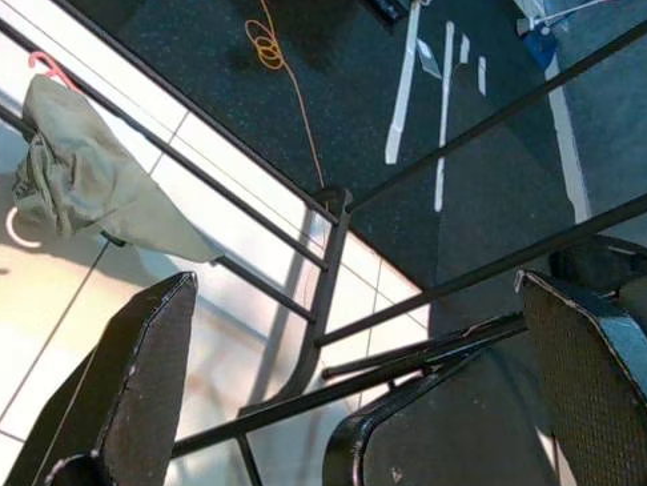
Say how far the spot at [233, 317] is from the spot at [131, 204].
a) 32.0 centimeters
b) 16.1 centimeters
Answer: a)
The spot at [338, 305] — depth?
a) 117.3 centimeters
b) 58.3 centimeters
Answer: a)
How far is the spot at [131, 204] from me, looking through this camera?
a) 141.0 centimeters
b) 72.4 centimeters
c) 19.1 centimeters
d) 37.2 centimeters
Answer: b)
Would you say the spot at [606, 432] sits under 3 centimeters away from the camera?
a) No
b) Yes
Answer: a)
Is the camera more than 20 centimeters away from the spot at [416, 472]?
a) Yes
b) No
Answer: a)
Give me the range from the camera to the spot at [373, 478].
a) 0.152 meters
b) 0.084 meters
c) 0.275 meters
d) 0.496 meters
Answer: d)
